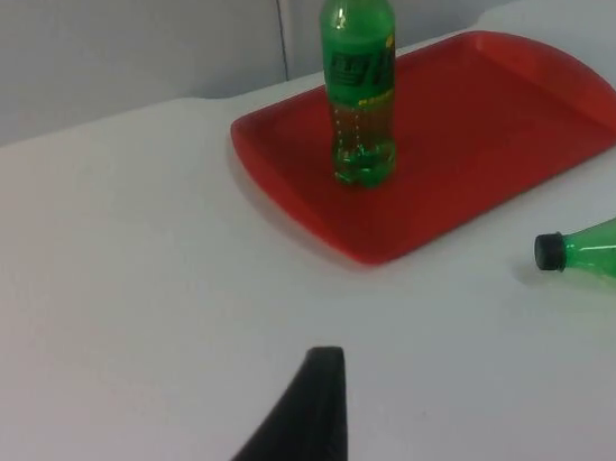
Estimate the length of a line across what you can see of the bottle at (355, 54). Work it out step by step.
True size ~ 5.8 cm
Edges: (323, 55), (394, 54)
Size in the image = sqrt((394 - 323)**2 + (55 - 54)**2) = 71 px
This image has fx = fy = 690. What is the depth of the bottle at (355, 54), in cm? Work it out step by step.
Distance = focal length * true size / size in the image = 690 * 5.8 / 71 = 56.4 cm
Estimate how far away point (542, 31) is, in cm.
87.4
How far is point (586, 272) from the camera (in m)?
0.567
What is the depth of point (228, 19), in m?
0.753
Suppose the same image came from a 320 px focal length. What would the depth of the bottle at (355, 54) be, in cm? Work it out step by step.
Distance = focal length * true size / size in the image = 320 * 5.8 / 71 = 26.1 cm
